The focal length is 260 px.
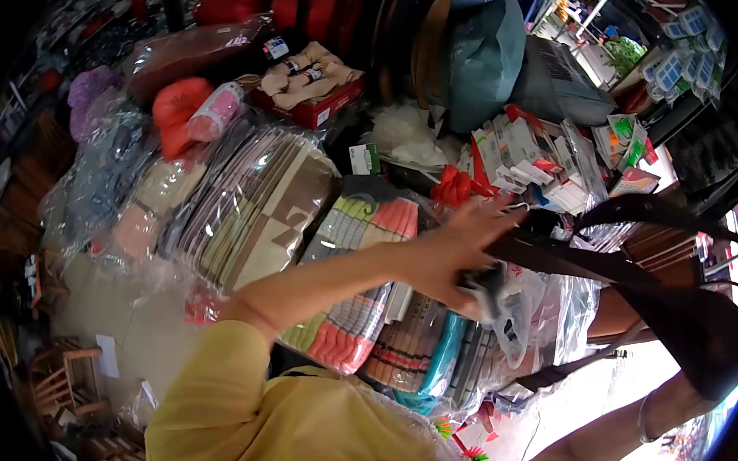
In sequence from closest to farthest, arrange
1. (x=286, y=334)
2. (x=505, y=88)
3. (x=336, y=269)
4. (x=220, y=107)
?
(x=336, y=269)
(x=286, y=334)
(x=220, y=107)
(x=505, y=88)

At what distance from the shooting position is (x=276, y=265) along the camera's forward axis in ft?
1.442

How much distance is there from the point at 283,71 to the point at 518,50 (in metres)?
0.653

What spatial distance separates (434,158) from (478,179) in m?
0.151

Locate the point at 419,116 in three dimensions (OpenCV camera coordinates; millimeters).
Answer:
(168, -385, 812)

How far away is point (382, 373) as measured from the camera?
1.552ft

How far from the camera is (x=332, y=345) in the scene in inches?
15.63

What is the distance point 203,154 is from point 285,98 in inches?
8.80

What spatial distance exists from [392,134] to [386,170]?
16.6cm

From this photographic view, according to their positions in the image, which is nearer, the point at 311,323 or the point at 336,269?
the point at 336,269

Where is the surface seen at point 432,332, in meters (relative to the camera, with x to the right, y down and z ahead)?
(0.125, 0.201, 0.478)

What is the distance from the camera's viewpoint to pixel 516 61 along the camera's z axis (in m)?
0.502

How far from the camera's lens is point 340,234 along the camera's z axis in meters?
0.478

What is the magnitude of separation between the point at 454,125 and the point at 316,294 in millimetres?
773

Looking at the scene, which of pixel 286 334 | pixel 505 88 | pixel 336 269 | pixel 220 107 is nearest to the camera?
pixel 336 269

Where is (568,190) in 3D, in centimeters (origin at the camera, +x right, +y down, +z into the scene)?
(53.4, -10.8, 54.3)

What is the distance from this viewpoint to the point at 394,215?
496 millimetres

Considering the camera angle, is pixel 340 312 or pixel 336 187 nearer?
pixel 340 312

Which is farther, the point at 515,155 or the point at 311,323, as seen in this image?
the point at 515,155

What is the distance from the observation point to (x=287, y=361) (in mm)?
518

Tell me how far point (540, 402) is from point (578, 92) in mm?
918

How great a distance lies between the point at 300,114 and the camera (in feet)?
1.722

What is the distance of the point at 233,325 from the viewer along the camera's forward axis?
23.2cm
